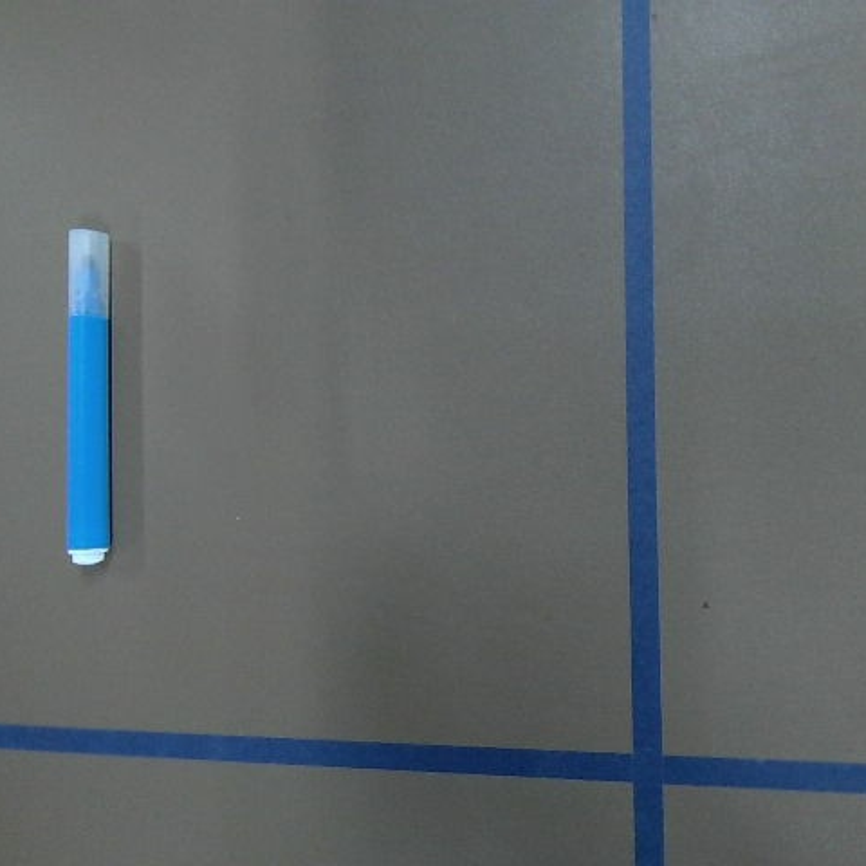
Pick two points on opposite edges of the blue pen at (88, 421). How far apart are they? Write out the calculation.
True size ≈ 13.4 cm
Edge pixels: (88, 230), (88, 563)
Apparent size = 563 - 230 = 333 px
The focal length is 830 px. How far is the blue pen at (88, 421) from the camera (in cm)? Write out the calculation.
Depth = focal length × true size / apparent size = 830 × 13.4 / 333 = 33.4 cm
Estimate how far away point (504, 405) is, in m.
0.31
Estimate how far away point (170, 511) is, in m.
0.33
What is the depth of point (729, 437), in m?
0.29
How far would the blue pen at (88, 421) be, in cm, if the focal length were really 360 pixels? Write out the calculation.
Depth = focal length × true size / apparent size = 360 × 13.4 / 333 = 14.5 cm
